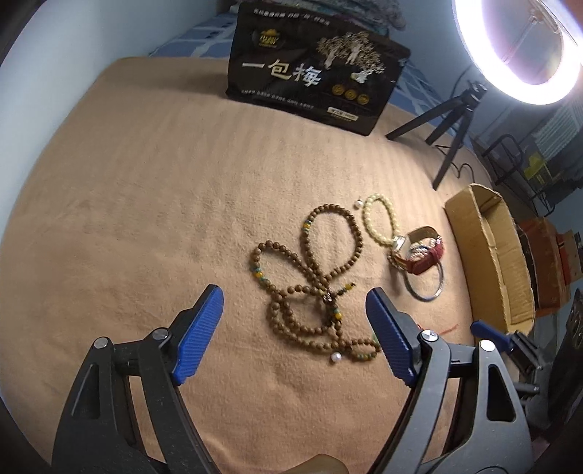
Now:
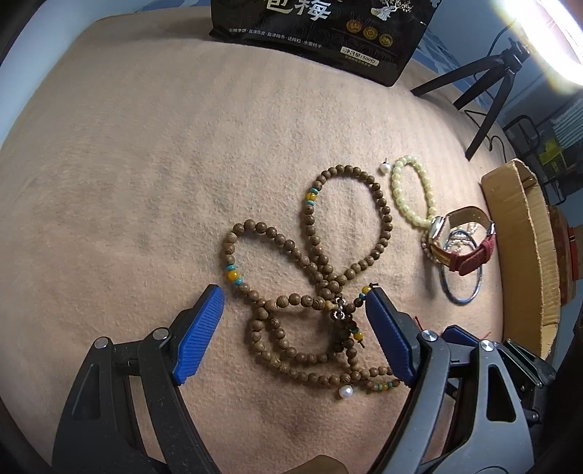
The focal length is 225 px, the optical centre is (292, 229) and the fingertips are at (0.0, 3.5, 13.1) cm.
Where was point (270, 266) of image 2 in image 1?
[282, 270]
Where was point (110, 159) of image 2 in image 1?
[161, 194]
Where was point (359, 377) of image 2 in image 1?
[344, 345]
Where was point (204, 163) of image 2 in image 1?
[235, 203]
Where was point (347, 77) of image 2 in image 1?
[333, 131]
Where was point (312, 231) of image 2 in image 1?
[308, 248]
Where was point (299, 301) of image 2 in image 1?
[301, 289]
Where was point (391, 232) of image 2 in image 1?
[363, 248]
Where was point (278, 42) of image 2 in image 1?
[280, 103]
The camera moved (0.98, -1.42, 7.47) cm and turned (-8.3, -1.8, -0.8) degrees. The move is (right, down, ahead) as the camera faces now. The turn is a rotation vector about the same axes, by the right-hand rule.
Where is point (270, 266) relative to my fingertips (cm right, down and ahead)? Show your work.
Same point in image 1: (282, 270)
Lens distortion: small
Without the rotation = (282, 270) rotated by (8.3, 1.8, 0.8) degrees = (289, 237)
Parallax in y = 237 - 266 = -29 px
Pixels from centre = 237 - 229 = 8 px
Depth = (focal length × move down - pixels from centre × move ahead) / parallax = (225 × (-1.42) - 8 × 7.47) / (-29) = (-319.5 - 59.76) / (-29) = -379.26 / (-29) = 13.1 cm
Right of the camera = (x - centre x) × depth / focal length = (270 - 292) × 13.1 / 225 = -1.3 cm
Down from the camera = (y - centre y) × depth / focal length = (266 - 229) × 13.1 / 225 = 2.2 cm
From the fingertips = (right, down, depth) - fingertips = (-1.3, 2.2, 13.1) - (0.0, 3.5, 13.1) = (-1.3, -1.3, 0.0) cm
Between the fingers? maybe
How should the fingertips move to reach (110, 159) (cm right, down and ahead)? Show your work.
Same point in image 1: (161, 194)
Lens distortion: too large to triangulate
Depth by eye ≈ 11.8 cm
Right of the camera ≈ -13.3 cm
Down from the camera ≈ -5.1 cm
From the fingertips = (right, down, depth) - fingertips = (-13.3, -5.1, 11.8) - (0.0, 3.5, 13.1) = (-13.3, -8.6, -1.3) cm
Between the fingers? no
